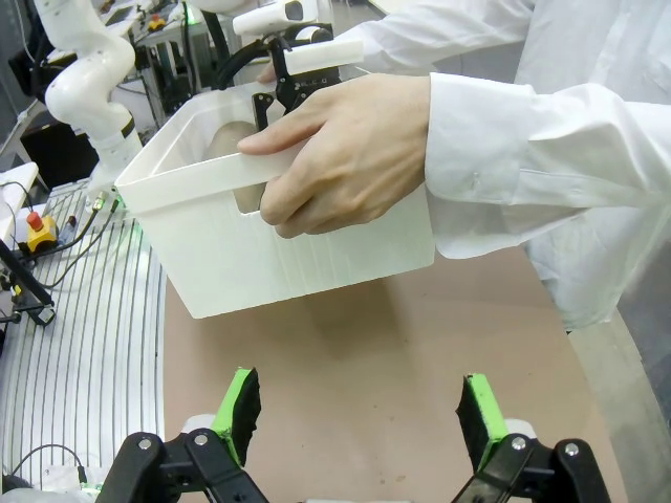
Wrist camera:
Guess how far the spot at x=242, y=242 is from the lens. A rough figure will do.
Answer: around 33cm
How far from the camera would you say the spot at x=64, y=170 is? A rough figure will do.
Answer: around 186cm
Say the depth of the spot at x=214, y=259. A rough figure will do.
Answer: around 34cm
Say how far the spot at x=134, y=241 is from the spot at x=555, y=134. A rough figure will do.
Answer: around 86cm
